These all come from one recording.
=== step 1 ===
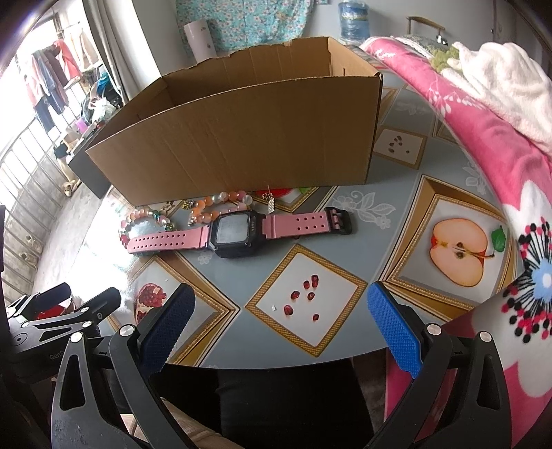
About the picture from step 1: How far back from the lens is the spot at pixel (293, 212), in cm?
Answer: ~20.4 cm
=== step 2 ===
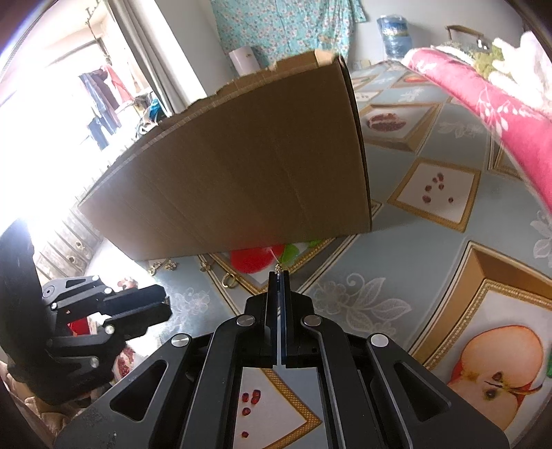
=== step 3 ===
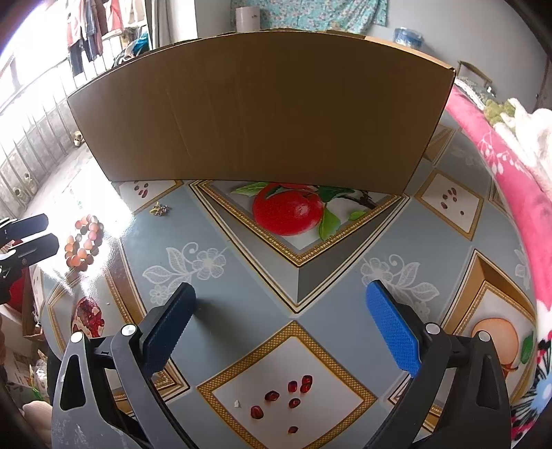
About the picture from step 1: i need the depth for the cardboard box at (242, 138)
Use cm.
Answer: ~17.4 cm
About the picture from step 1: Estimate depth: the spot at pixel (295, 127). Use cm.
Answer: ~15.9 cm
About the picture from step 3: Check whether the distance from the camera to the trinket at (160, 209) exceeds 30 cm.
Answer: Nope
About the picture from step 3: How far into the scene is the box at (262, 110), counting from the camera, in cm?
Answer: ~11.1 cm
